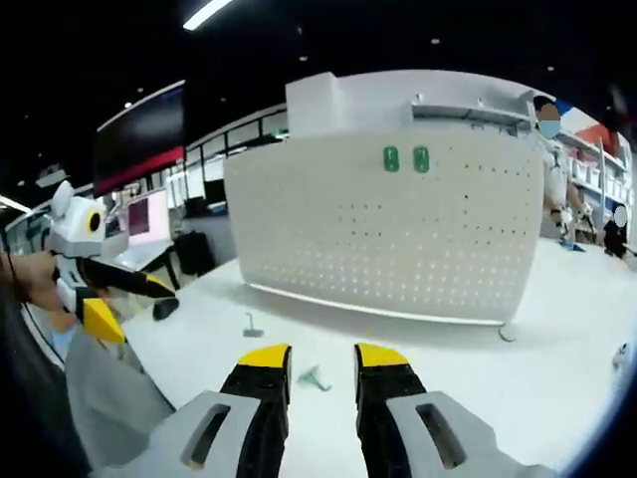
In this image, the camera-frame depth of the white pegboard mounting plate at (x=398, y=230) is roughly 0.359 meters.
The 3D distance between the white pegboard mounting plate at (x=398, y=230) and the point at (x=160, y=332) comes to 0.586 meters.
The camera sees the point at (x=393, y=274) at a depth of 0.390 meters.
